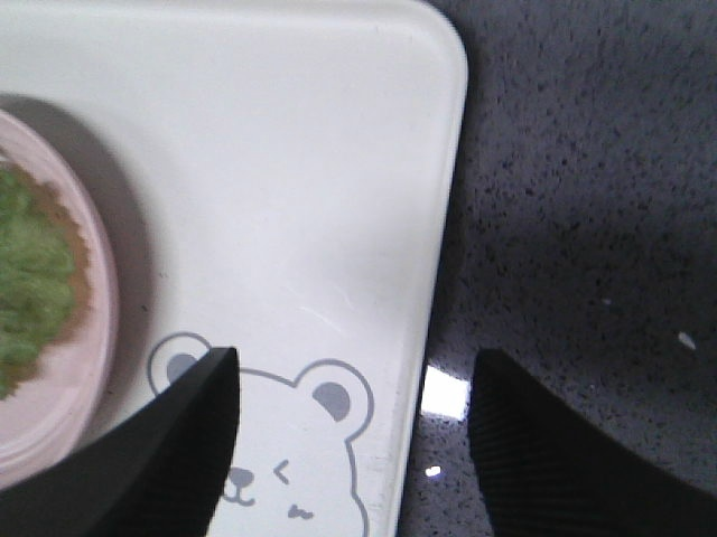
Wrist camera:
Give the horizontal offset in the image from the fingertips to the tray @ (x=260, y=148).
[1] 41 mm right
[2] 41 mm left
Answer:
[2] 41 mm left
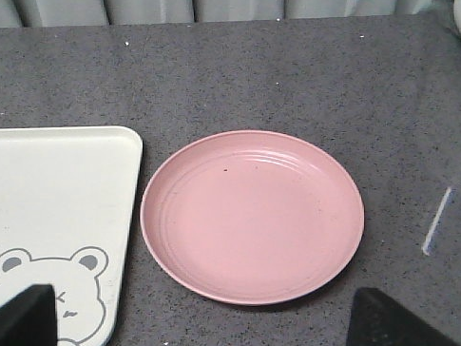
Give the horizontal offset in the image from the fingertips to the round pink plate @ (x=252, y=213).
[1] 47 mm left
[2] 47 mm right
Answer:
[2] 47 mm right
